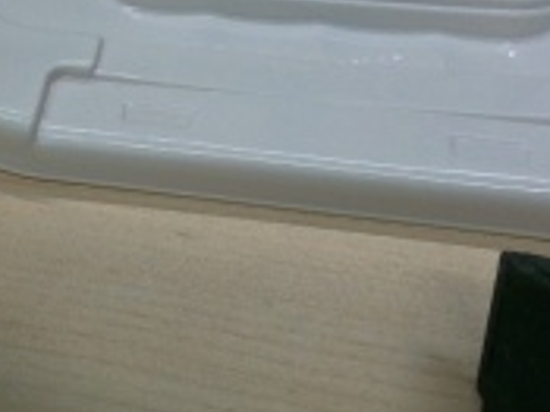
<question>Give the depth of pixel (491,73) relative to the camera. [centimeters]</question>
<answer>Roughly 13.5 centimeters from the viewpoint.</answer>
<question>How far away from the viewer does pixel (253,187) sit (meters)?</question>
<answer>Looks like 0.118 meters.</answer>
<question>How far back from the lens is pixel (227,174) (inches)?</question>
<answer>Pixel (227,174) sits about 4.6 inches away.</answer>
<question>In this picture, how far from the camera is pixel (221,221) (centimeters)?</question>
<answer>I'd estimate 11.8 centimeters.</answer>
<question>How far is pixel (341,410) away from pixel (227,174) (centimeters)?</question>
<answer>Around 4.1 centimeters, point to point.</answer>
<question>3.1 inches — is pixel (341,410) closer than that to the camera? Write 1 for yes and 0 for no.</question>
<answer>0</answer>
